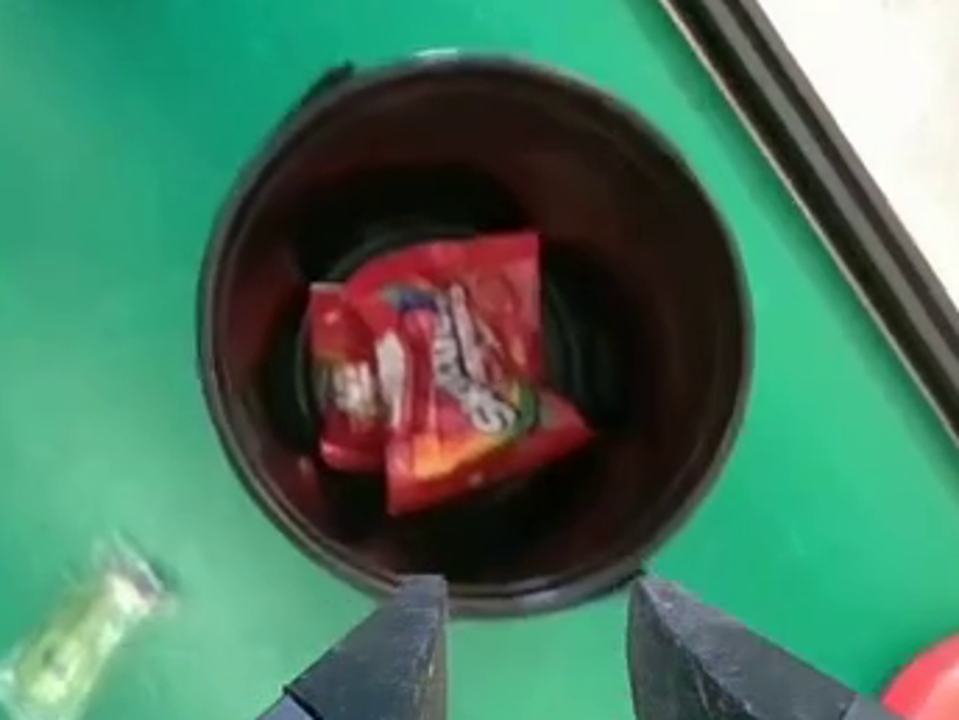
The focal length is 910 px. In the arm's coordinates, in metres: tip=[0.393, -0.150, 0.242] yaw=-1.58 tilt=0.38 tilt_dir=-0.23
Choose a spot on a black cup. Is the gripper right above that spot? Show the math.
Black cup: at (662, 341)
Going straight down, the gripper lands at: (454, 533)
Offset right in the image: about 0.064 m
Offset up in the image: about 0.063 m
Image right, in the arm's axes = (cos(yaw), sin(yaw)) = (cos(-1.58), sin(-1.58)) = (-0.009, -1.000)
Image up, in the arm's axes = (-sin(yaw), cos(yaw)) = (1.000, -0.009)
Move = offset right * image right + offset up * image up = 0.064 * (-0.009, -1.000) + 0.063 * (1.000, -0.009) = (0.062, -0.065) m
Goal = tip + move = (0.393, -0.150) + (0.062, -0.065) = (0.455, -0.215) m
Distance to move = sqrt(0.062^2 + (-0.065)^2) = 0.090 m
Lined up (within 0.02 m)? 0.090 >= 0.02, so no
